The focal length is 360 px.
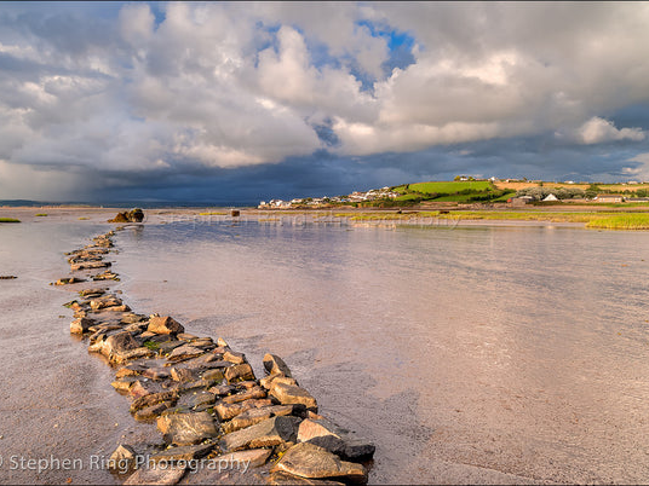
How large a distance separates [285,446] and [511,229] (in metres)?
53.0

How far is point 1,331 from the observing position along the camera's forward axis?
8.66 metres

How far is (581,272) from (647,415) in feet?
47.5

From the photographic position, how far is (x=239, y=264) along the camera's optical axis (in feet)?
67.6

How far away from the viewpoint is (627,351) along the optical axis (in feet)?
27.7

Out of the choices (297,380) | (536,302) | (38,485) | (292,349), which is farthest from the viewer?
(536,302)

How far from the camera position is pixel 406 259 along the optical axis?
23.0 metres

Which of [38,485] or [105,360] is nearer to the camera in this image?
[38,485]

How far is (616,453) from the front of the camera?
5013mm

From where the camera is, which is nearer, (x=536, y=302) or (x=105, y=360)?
(x=105, y=360)

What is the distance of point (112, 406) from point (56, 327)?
204 inches

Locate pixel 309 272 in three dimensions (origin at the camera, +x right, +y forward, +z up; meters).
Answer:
(-0.78, 18.24, -1.51)

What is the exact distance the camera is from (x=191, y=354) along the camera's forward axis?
24.4 feet

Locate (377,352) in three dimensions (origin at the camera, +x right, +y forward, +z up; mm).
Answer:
(1180, 8158, -2476)

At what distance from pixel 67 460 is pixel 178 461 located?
4.86 ft

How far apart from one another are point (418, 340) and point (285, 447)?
5230 mm

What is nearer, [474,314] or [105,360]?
[105,360]

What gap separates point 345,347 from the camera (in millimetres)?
8401

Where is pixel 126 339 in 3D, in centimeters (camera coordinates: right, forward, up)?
(-435, 783, -212)

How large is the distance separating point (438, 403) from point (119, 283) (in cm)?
1394

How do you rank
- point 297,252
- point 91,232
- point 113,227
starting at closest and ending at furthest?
point 297,252, point 91,232, point 113,227

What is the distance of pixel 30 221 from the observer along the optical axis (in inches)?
2206

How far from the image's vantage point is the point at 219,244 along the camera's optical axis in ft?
101
